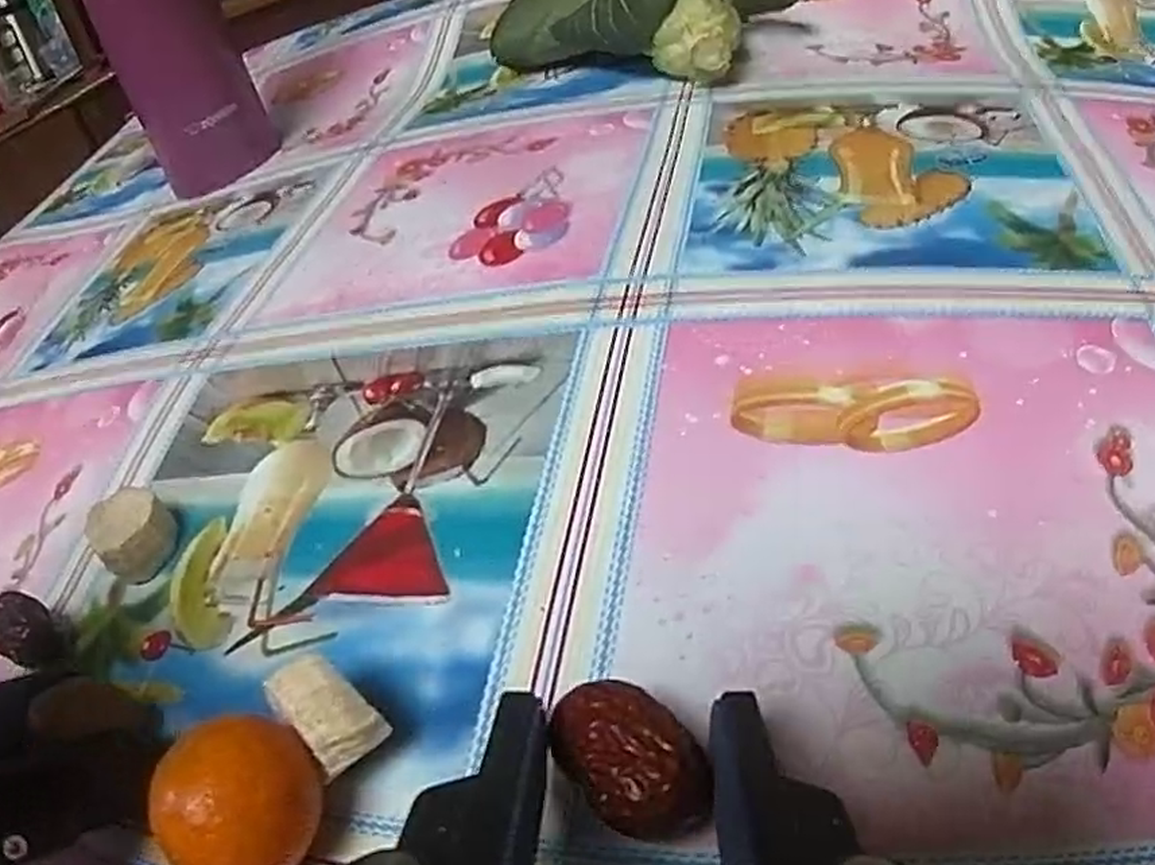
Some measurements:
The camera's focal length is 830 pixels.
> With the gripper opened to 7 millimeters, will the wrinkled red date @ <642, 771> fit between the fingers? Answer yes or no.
no
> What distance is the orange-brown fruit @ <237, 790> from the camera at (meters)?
0.115 meters
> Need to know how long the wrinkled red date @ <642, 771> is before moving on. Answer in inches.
1.1 inches
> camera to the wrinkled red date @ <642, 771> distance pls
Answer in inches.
4.5 inches
